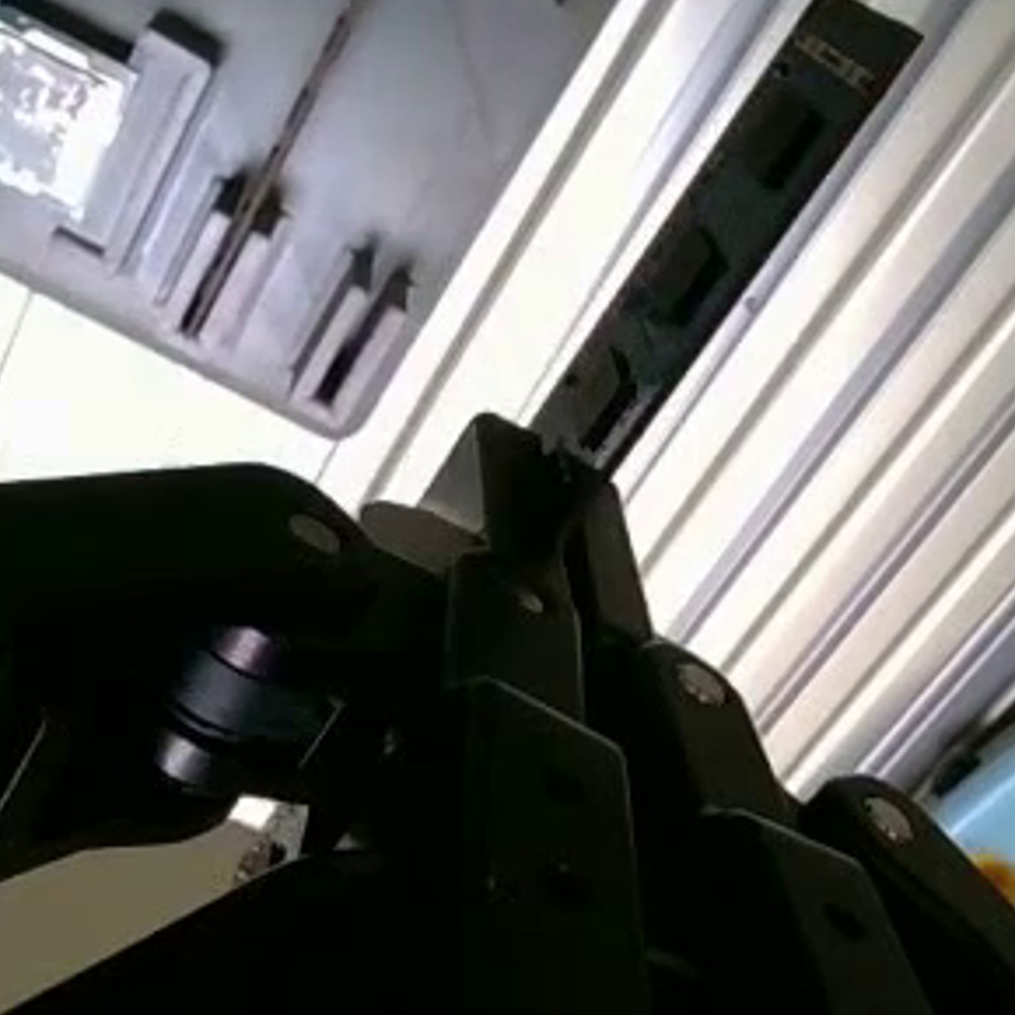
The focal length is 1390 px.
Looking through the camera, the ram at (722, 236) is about 13.8 cm away.
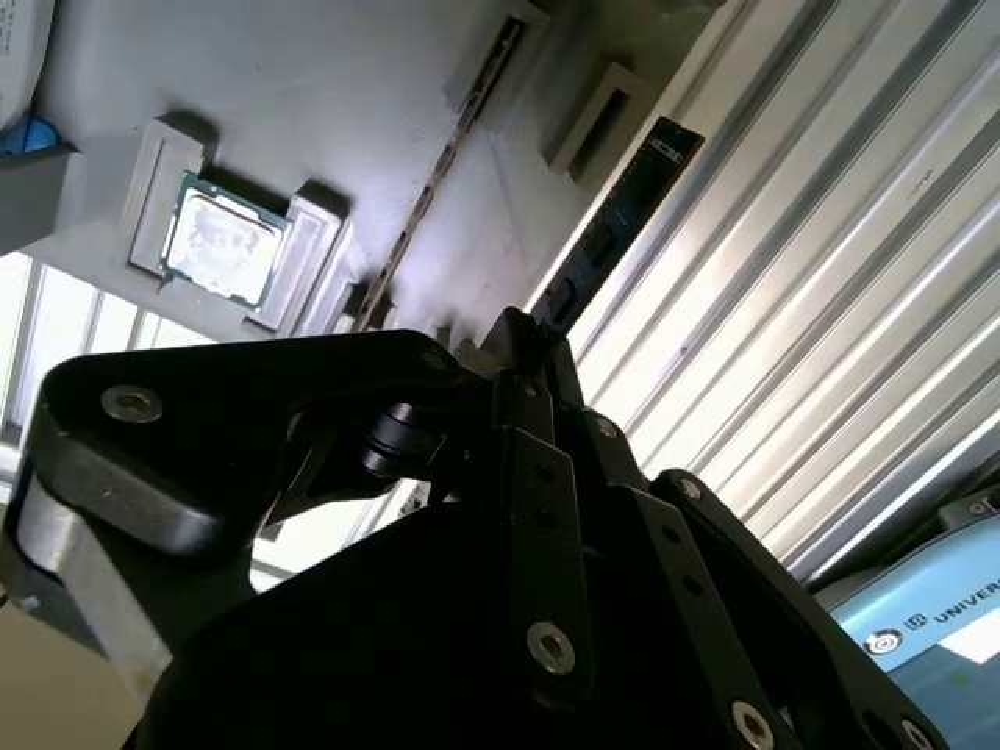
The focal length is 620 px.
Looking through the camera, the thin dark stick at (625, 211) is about 13.5 cm away.
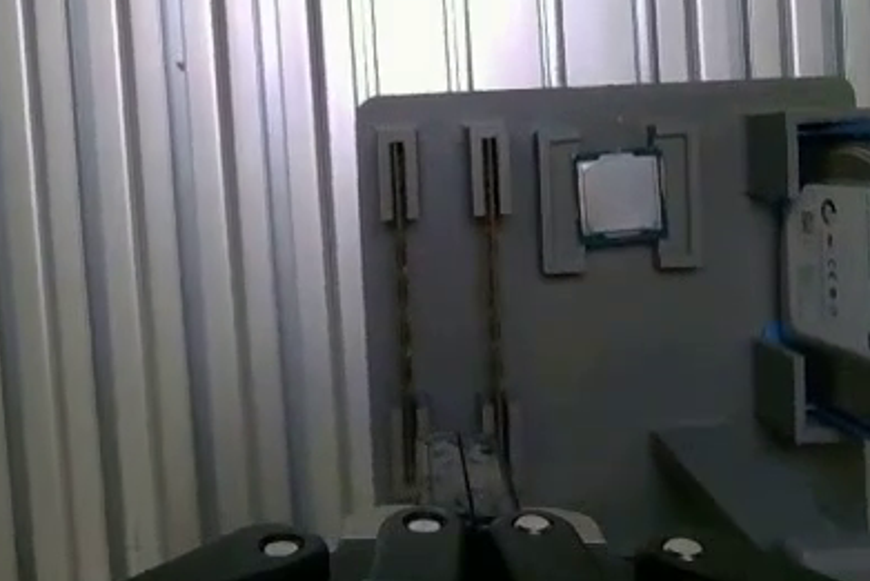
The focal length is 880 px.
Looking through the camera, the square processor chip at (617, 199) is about 35.0 cm away.
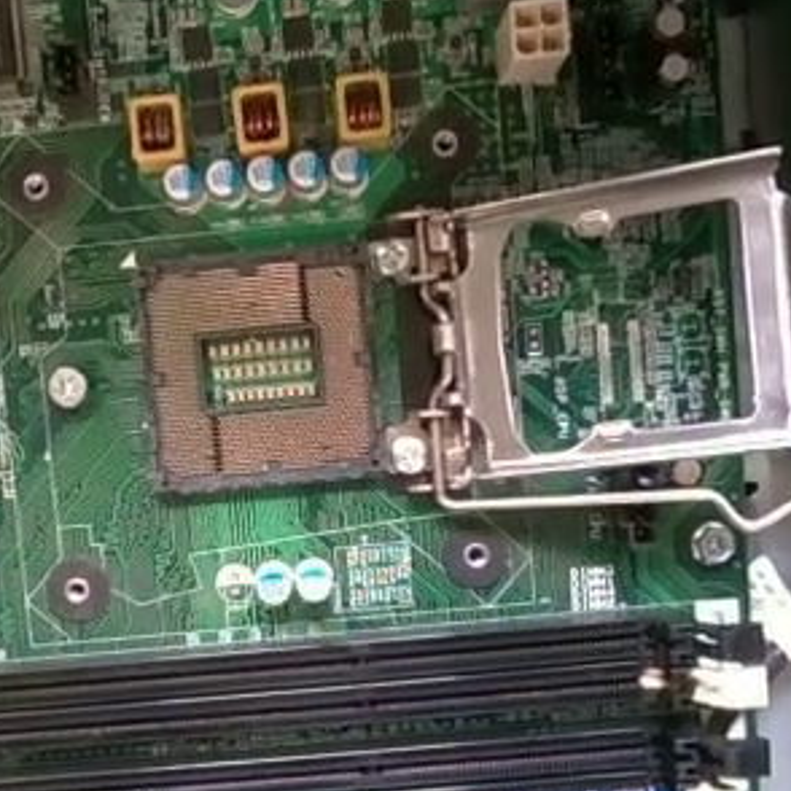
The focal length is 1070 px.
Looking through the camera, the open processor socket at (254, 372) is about 19.7 cm away.
